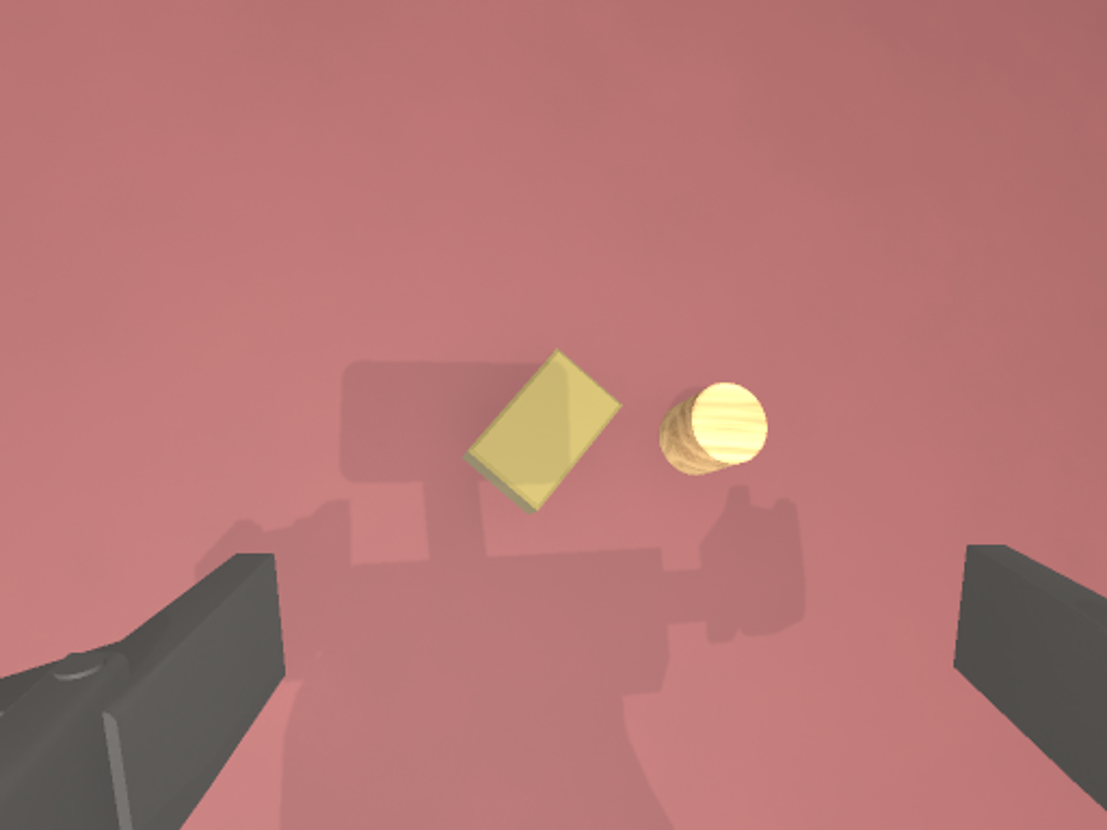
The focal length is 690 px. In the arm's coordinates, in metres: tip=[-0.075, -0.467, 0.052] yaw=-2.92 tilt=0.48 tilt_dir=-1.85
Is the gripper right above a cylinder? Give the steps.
Cylinder: pixel (714, 429)
Going straight down, the gripper lands at: (515, 594)
Error right in the picture ≈ 0.052 m
Error up in the picture ≈ 0.046 m
Picture right, in the arm's axes = (cos(yaw), sin(yaw)) = (cos(-2.92), sin(-2.92)) = (-0.976, -0.220)
Picture up, in the arm's axes = (-sin(yaw), cos(yaw)) = (0.220, -0.976)
Move = error right × picture right + error up × picture up = 0.052 × (-0.976, -0.220) + 0.046 × (0.220, -0.976) = (-0.041, -0.056) m
Target = tip + move = (-0.075, -0.467) + (-0.041, -0.056) = (-0.116, -0.523) m
Distance to move = √((-0.041)² + (-0.056)²) = 0.069 m
Lined up (within 0.02 m)? 0.069 ≥ 0.02, so no
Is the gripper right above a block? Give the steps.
Block: pixel (543, 433)
Going straight down, the gripper lands at: (515, 594)
Error right in the picture ≈ 0.005 m
Error up in the picture ≈ 0.044 m
Picture right, in the arm's axes = (cos(yaw), sin(yaw)) = (cos(-2.92), sin(-2.92)) = (-0.976, -0.220)
Picture up, in the arm's axes = (-sin(yaw), cos(yaw)) = (0.220, -0.976)
Move = error right × picture right + error up × picture up = 0.005 × (-0.976, -0.220) + 0.044 × (0.220, -0.976) = (0.005, -0.044) m
Target = tip + move = (-0.075, -0.467) + (0.005, -0.044) = (-0.070, -0.511) m
Distance to move = √(0.005² + (-0.044)²) = 0.044 m
Lined up (within 0.02 m)? 0.044 ≥ 0.02, so no
